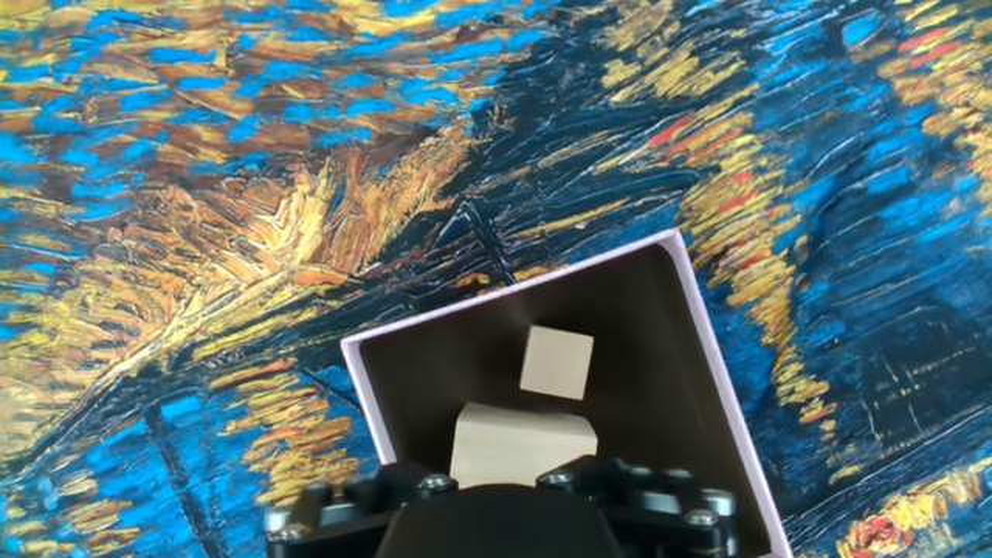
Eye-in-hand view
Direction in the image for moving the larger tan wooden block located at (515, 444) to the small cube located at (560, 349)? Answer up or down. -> up
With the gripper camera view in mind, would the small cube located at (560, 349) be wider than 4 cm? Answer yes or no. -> No.
